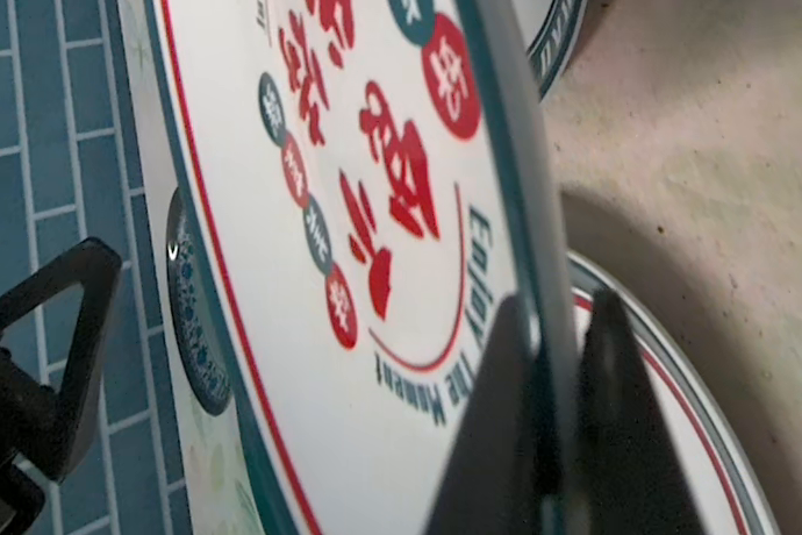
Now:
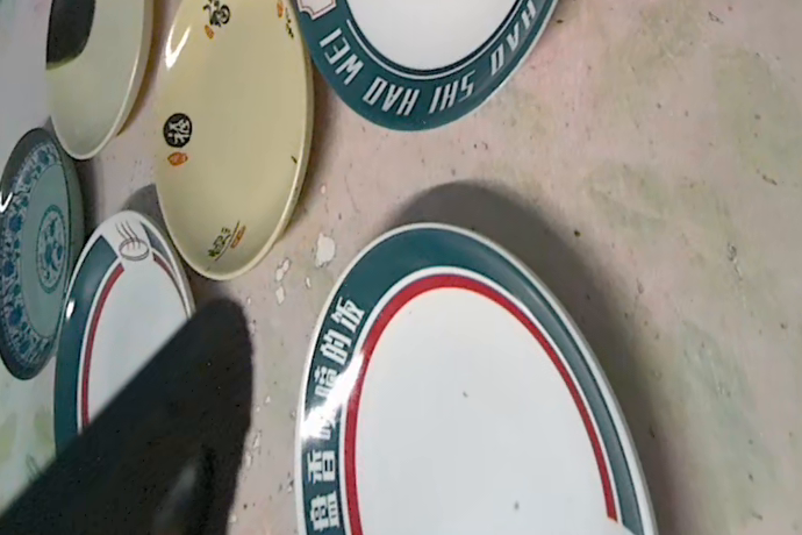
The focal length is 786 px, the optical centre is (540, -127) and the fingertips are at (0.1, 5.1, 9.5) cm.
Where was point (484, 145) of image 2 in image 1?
[555, 147]
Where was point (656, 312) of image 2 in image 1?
[754, 307]
